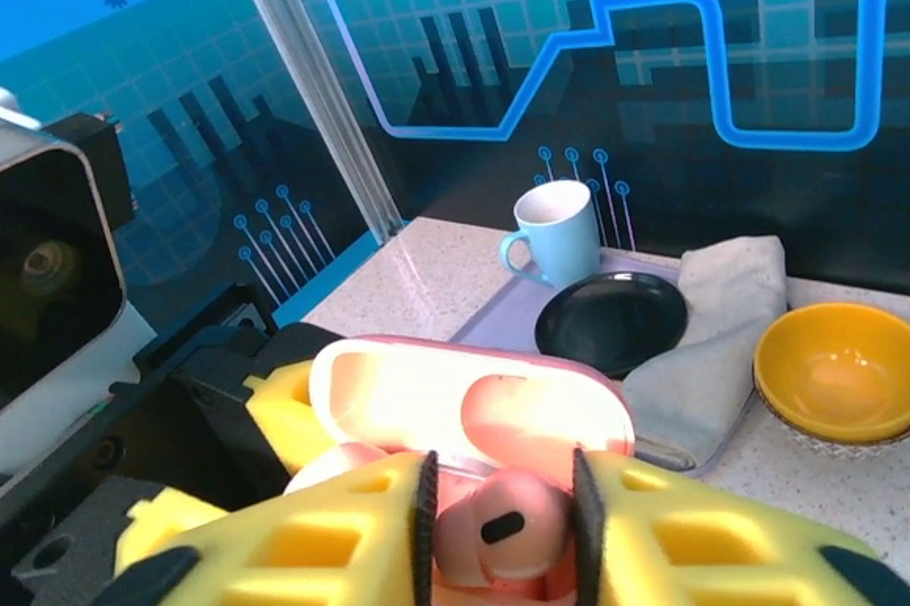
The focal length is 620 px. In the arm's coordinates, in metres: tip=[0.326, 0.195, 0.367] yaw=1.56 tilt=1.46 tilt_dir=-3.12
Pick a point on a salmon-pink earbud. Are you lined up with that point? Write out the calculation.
Salmon-pink earbud: at (495, 533)
Where the gripper would land if lowered vertically: (503, 482)
Error right in the image ~ -0.002 m
Error up in the image ~ -0.008 m
Image right, in the arm's axes = (cos(yaw), sin(yaw)) = (cos(1.56), sin(1.56)) = (0.011, 1.000)
Image up, in the arm's axes = (-sin(yaw), cos(yaw)) = (-1.000, 0.011)
Move = error right * image right + error up * image up = -0.002 * (0.011, 1.000) + (-0.008) * (-1.000, 0.011) = (0.008, -0.002) m
New position = tip + move = (0.326, 0.195) + (0.008, -0.002) = (0.334, 0.193) m
Length of the move = sqrt(0.008**2 + (-0.002)**2) = 0.008 m
Lined up (within 0.02 m)? 0.008 < 0.02, so yes
